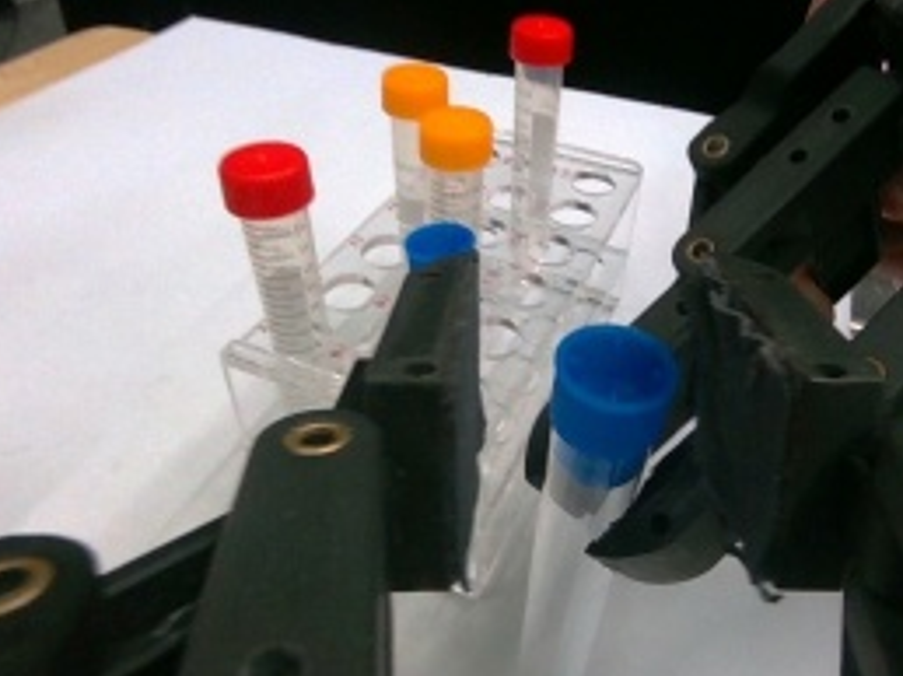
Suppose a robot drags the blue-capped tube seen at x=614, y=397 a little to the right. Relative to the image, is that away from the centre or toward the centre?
away from the centre
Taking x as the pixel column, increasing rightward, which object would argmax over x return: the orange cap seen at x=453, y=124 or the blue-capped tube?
the blue-capped tube
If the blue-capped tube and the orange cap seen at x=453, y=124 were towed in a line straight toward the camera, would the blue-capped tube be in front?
yes
